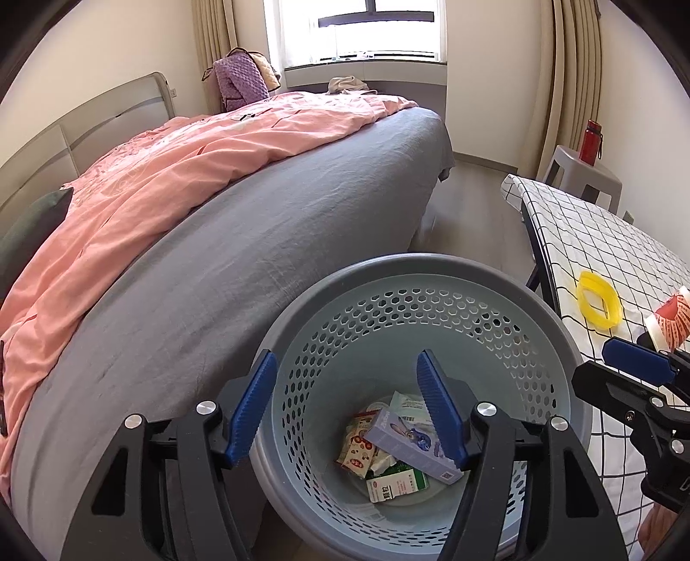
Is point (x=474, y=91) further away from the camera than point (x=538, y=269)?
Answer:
Yes.
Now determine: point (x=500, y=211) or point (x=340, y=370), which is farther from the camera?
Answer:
Point (x=500, y=211).
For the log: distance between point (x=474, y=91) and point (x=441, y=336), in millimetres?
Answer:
1852 mm.
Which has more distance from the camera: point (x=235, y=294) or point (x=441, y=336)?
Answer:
Point (x=441, y=336).
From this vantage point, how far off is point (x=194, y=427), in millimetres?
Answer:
61 mm.
